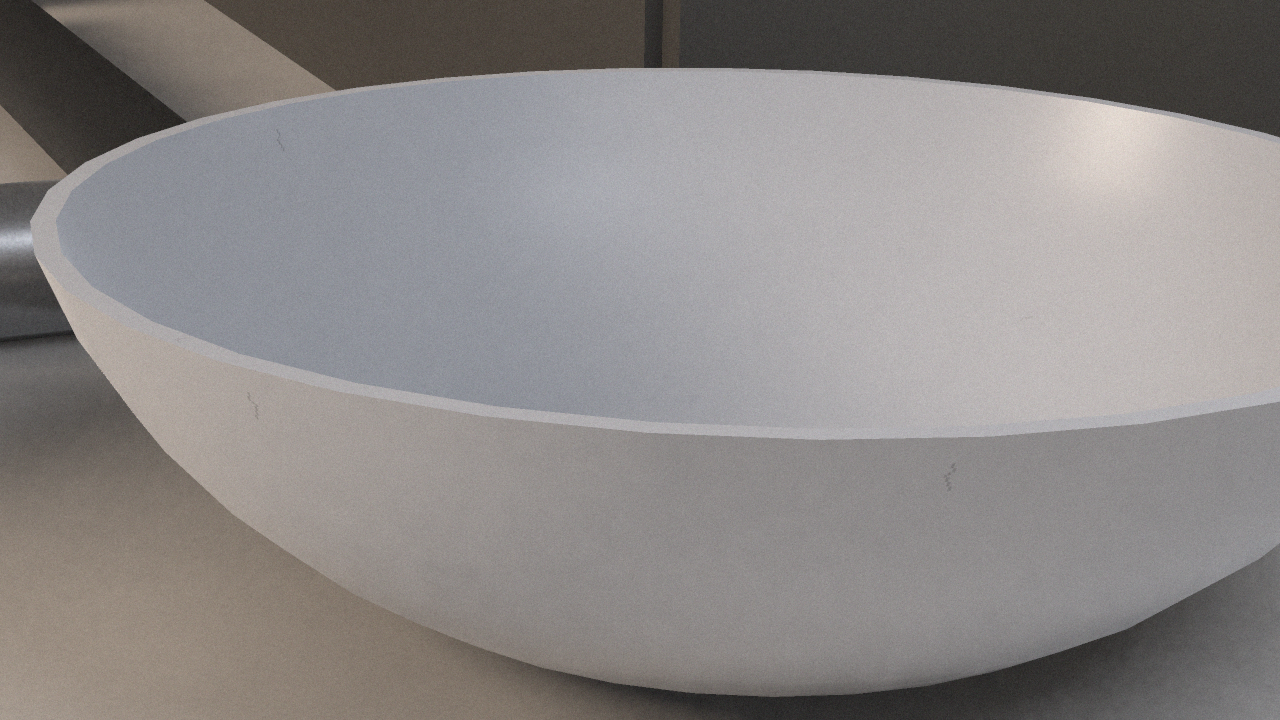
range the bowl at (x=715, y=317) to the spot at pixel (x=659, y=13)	7.4 centimeters
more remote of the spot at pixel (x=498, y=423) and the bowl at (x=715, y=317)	the bowl at (x=715, y=317)
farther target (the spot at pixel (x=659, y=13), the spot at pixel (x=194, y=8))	the spot at pixel (x=194, y=8)
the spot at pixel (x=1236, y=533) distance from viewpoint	23.8 centimeters
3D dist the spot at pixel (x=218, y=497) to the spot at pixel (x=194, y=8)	49.2 centimeters
